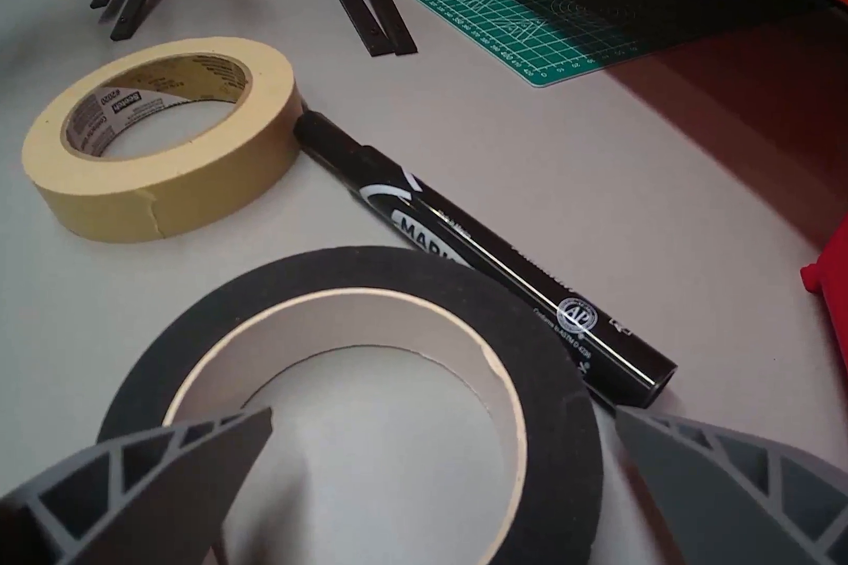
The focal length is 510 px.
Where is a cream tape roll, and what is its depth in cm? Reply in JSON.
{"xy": [169, 192], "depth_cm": 17.0}
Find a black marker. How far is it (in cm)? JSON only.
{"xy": [623, 370], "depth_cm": 12.7}
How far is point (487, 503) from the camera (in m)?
0.122
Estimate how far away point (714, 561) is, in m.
0.076
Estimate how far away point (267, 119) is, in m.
0.187
